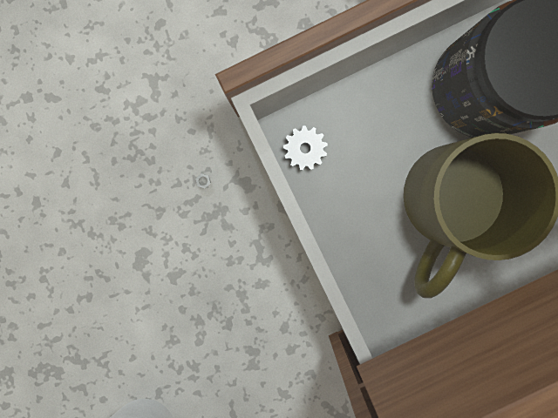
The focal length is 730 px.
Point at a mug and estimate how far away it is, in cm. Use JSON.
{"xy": [479, 203], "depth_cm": 51.9}
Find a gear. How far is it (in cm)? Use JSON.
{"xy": [310, 142], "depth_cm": 50.6}
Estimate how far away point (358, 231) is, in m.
0.524
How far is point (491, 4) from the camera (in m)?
0.506
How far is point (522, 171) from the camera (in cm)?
46.5
